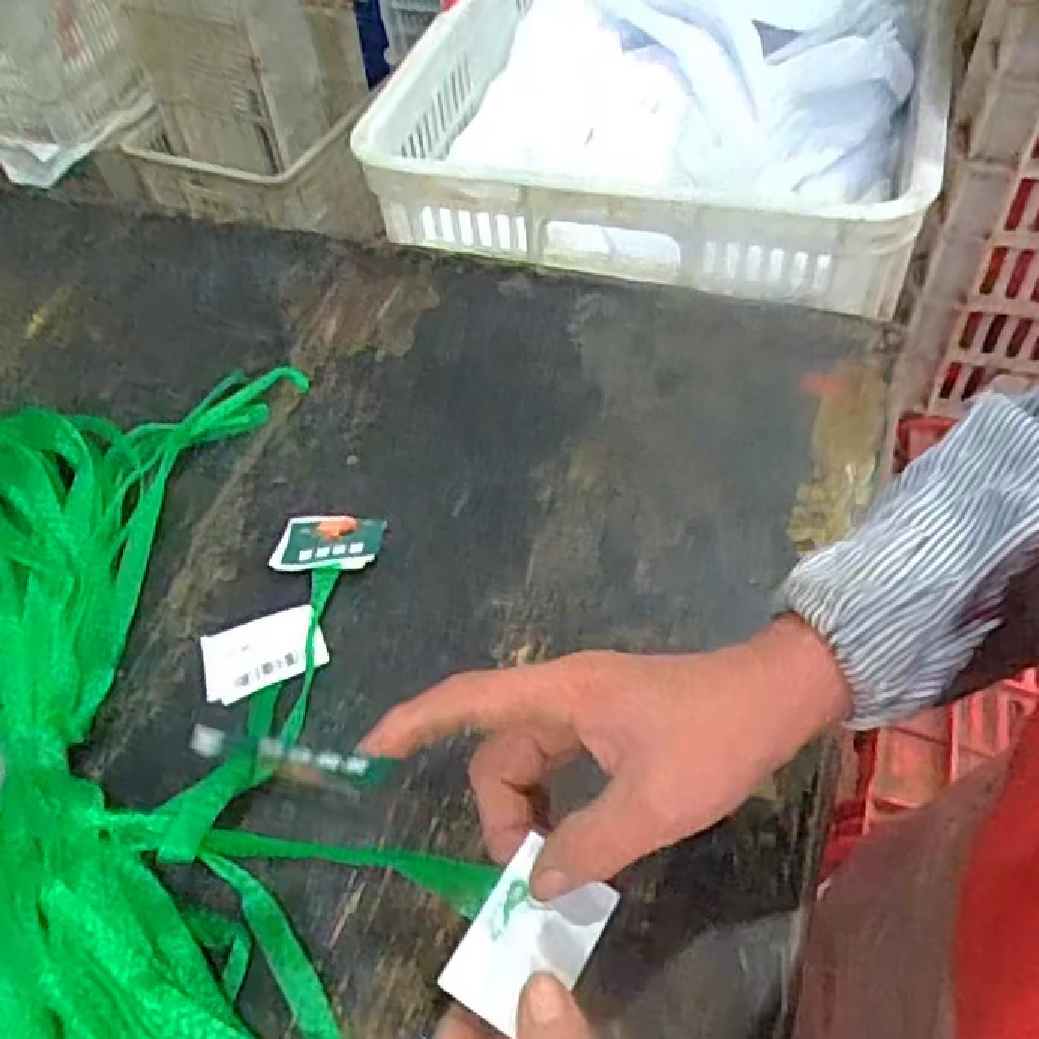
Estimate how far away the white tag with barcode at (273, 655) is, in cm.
50.7
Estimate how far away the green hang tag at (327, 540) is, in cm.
54.5
